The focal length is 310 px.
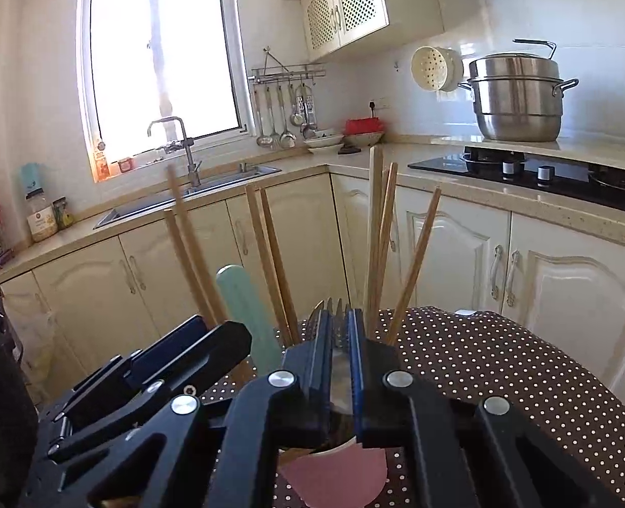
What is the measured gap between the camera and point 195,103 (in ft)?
4.960

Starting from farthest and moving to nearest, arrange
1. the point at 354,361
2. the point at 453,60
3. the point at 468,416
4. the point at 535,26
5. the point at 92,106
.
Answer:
the point at 92,106, the point at 453,60, the point at 535,26, the point at 354,361, the point at 468,416

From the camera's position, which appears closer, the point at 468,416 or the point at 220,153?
the point at 468,416

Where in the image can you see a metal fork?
(340,342)

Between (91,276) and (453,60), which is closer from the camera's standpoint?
(91,276)

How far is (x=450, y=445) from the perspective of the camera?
5.2cm

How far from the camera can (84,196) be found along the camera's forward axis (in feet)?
4.301

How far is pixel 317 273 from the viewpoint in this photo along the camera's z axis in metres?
1.360

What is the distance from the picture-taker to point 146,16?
1.197 metres

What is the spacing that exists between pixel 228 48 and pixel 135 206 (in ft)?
3.305

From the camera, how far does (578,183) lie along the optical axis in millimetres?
522

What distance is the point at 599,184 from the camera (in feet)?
1.597

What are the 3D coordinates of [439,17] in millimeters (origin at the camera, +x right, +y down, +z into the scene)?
(531, -1034, 992)

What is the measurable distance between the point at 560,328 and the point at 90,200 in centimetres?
194.3

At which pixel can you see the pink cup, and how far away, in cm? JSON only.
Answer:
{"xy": [338, 485], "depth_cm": 16.0}

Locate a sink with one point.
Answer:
(196, 191)

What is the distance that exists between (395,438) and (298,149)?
1.759 metres

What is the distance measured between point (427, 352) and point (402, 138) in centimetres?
149.8

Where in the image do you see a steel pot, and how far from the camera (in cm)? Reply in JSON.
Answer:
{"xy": [515, 100], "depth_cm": 61.2}

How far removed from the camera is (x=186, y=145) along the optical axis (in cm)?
135.9

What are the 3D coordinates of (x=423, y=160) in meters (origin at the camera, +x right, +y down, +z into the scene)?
(0.378, -0.321, 0.990)
